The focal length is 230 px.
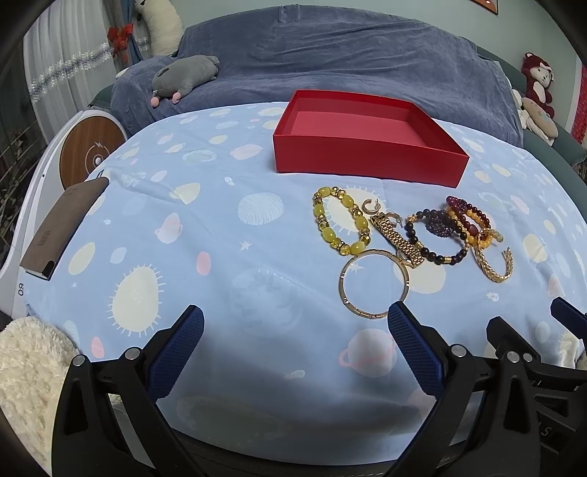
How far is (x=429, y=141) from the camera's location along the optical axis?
307 millimetres

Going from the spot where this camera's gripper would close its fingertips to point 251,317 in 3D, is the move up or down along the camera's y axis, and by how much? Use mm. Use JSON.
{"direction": "down", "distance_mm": 21}

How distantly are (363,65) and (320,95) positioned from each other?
91.0cm

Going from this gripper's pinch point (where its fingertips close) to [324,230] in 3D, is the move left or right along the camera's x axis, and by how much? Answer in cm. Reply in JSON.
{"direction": "right", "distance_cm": 2.7}

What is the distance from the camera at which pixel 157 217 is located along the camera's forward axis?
0.733ft

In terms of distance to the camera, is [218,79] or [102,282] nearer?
[102,282]

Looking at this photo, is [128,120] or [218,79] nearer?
[128,120]

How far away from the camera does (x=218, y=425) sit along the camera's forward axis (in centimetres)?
9.9

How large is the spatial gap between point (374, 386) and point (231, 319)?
0.11 m

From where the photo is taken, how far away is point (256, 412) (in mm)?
107

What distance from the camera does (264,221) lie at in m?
0.21

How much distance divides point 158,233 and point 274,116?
1.080 ft

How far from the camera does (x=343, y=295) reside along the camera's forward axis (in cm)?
15.9

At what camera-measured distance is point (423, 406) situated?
0.10 m

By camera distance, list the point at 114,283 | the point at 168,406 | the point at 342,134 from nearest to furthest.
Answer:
the point at 168,406 → the point at 114,283 → the point at 342,134

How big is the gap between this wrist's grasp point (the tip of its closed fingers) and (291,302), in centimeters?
2.9

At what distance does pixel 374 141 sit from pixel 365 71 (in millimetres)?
1096

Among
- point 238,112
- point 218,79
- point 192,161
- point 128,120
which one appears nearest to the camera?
point 192,161

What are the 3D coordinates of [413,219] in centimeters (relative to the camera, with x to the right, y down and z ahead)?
(11.7, -1.8, 19.9)

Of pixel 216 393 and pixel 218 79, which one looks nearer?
pixel 216 393

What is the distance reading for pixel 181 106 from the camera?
32.90 inches

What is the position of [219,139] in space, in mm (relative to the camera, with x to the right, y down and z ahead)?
(-128, -169, 347)

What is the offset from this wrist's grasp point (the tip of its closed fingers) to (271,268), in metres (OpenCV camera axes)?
(-0.017, -0.011, 0.047)

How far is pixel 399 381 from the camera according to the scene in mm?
114

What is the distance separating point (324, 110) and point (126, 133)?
1.10m

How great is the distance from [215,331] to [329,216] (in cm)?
14.3

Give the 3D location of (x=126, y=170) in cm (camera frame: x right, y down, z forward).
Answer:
(-31.1, -12.7, 32.0)
